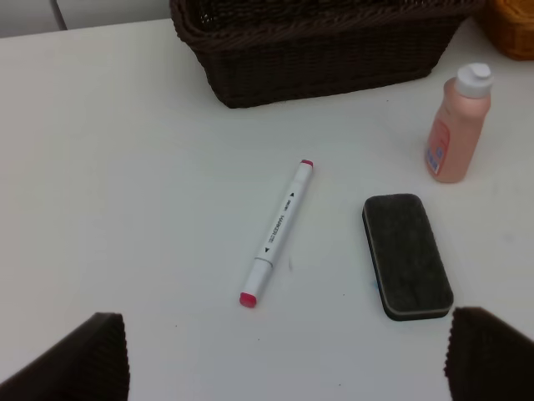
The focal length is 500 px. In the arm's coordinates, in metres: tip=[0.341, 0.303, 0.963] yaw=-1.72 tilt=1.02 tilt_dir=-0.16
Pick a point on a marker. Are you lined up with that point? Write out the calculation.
Marker: pixel (265, 259)
Going straight down, the gripper lands: below the image
Offset right in the image ≈ -0.003 m
Offset up in the image ≈ 0.163 m
Image right, in the arm's axes = (cos(yaw), sin(yaw)) = (cos(-1.72), sin(-1.72)) = (-0.149, -0.989)
Image up, in the arm's axes = (-sin(yaw), cos(yaw)) = (0.989, -0.149)
Move = offset right × image right + offset up × image up = -0.003 × (-0.149, -0.989) + 0.163 × (0.989, -0.149) = (0.162, -0.021) m
New position = tip + move = (0.341, 0.303) + (0.162, -0.021) = (0.503, 0.282) m
Length of the move = √(0.162² + (-0.021)²) = 0.163 m
Lined up (within 0.02 m)? 0.163 ≥ 0.02, so no
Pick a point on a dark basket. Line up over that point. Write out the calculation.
Dark basket: pixel (264, 52)
Going straight down, the gripper lands: below the image
Offset right in the image ≈ -0.006 m
Offset up in the image ≈ 0.350 m
Image right, in the arm's axes = (cos(yaw), sin(yaw)) = (cos(-1.72), sin(-1.72)) = (-0.149, -0.989)
Image up, in the arm's axes = (-sin(yaw), cos(yaw)) = (0.989, -0.149)
Move = offset right × image right + offset up × image up = -0.006 × (-0.149, -0.989) + 0.350 × (0.989, -0.149) = (0.347, -0.046) m
New position = tip + move = (0.341, 0.303) + (0.347, -0.046) = (0.688, 0.257) m
Length of the move = √(0.347² + (-0.046)²) = 0.350 m
Lined up already (within 0.02 m)? 0.350 ≥ 0.02, so no
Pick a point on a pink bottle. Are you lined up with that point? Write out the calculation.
Pink bottle: pixel (456, 129)
Going straight down, the gripper lands: below the image
Offset right in the image ≈ 0.157 m
Offset up in the image ≈ 0.252 m
Image right, in the arm's axes = (cos(yaw), sin(yaw)) = (cos(-1.72), sin(-1.72)) = (-0.149, -0.989)
Image up, in the arm's axes = (-sin(yaw), cos(yaw)) = (0.989, -0.149)
Move = offset right × image right + offset up × image up = 0.157 × (-0.149, -0.989) + 0.252 × (0.989, -0.149) = (0.226, -0.193) m
New position = tip + move = (0.341, 0.303) + (0.226, -0.193) = (0.567, 0.110) m
Length of the move = √(0.226² + (-0.193)²) = 0.297 m
Lined up (within 0.02 m)? 0.297 ≥ 0.02, so no
